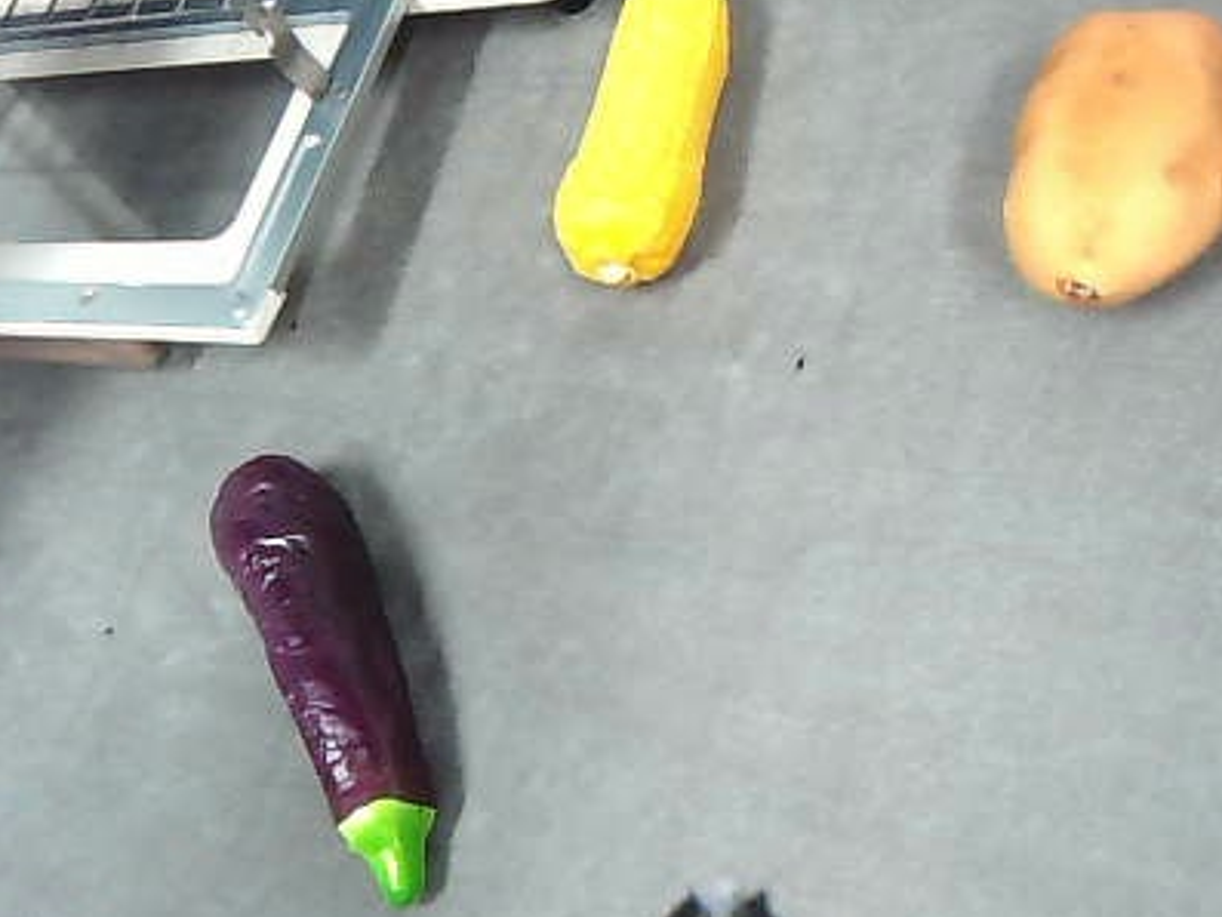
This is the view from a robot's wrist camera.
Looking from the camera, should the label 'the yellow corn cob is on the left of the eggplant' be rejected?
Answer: yes
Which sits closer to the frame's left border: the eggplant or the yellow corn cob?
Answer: the eggplant
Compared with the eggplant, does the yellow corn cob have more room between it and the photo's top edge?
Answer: no
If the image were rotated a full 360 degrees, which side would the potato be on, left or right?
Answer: right
